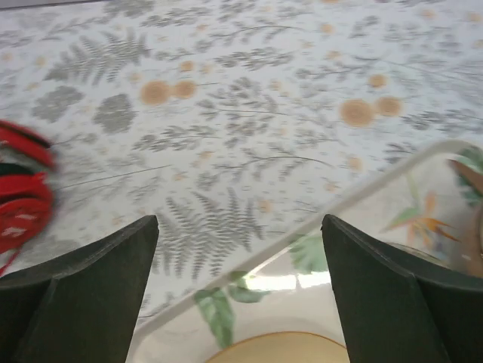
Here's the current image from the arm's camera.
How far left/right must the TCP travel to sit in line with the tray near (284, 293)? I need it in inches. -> right by 1.7 in
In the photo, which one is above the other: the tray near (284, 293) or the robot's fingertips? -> the robot's fingertips
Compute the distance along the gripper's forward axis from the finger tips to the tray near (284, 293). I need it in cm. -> approximately 2.7 cm
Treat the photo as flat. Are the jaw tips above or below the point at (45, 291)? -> above
